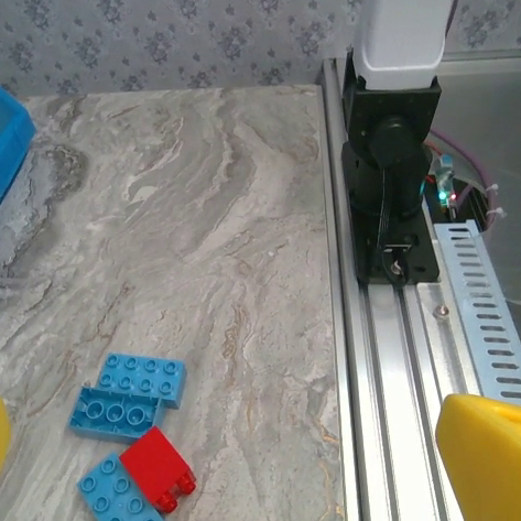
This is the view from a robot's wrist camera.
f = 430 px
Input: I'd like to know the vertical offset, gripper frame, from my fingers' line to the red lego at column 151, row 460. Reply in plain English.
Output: I'd say 6.7 inches down.
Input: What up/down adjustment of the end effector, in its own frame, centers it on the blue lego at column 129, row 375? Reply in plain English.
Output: The up/down move of the end effector in its own frame that lines it up with the blue lego at column 129, row 375 is 6.1 inches down.
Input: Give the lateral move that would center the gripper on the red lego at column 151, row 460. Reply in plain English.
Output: It's 1.7 inches to the left.
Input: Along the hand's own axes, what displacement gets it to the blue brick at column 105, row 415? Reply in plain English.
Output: In the tool frame, the offset from the fingertips to the blue brick at column 105, row 415 is 3.3 inches to the left, 6.7 inches down and 6.5 inches forward.
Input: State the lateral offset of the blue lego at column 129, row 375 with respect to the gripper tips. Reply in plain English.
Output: 2.7 inches to the left to line up with the blue lego at column 129, row 375.
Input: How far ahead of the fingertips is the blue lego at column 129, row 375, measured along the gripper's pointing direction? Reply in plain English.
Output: The blue lego at column 129, row 375 is 7.6 inches ahead.
